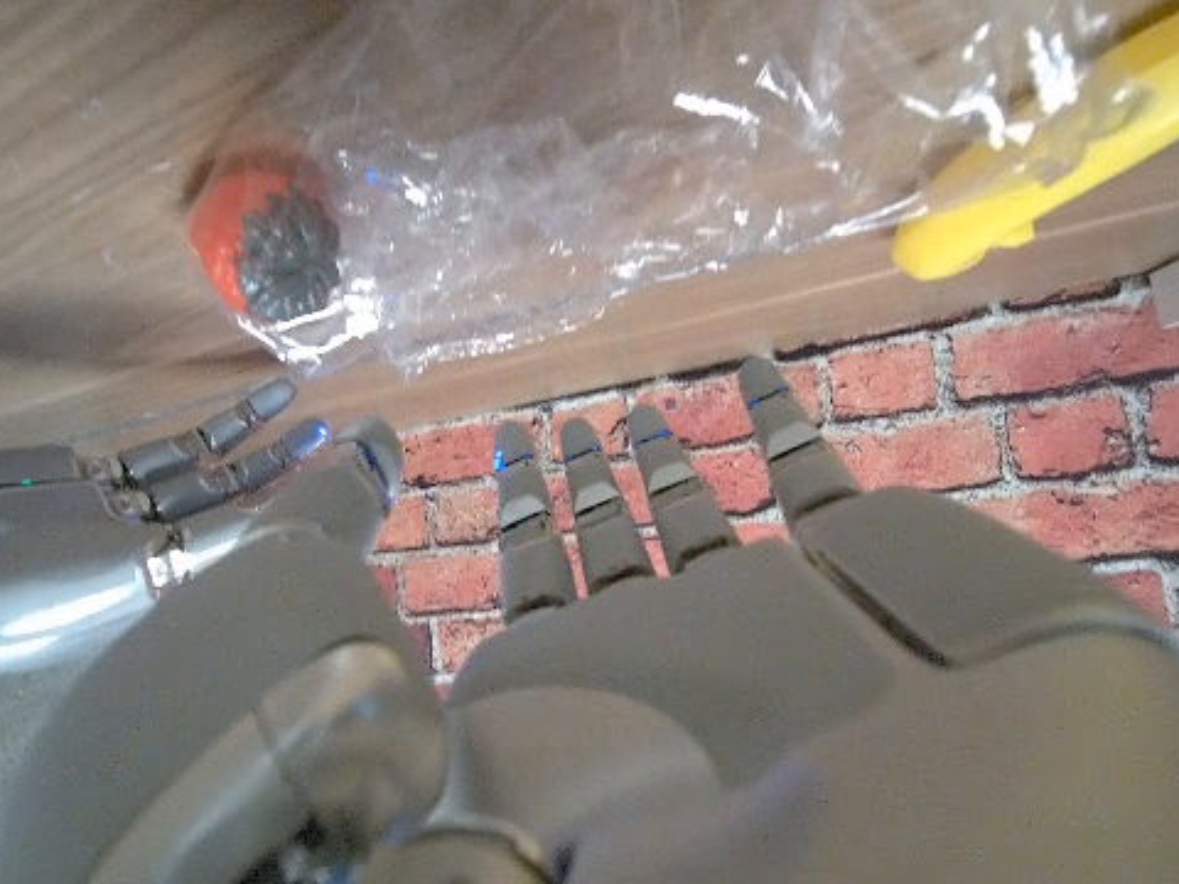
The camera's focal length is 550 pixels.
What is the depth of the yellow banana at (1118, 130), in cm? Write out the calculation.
Real span ≈ 3.1 cm
Edge pixels: (1084, 79), (1138, 160)
Span in pixels = √((1138 - 1084)² + (160 - 79)²) = 97 px
Depth = focal length × real span / span in pixels = 550 × 3.1 / 97 = 17.6 cm
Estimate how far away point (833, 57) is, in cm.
15.7
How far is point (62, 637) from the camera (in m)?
0.198
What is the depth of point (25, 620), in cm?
18.7
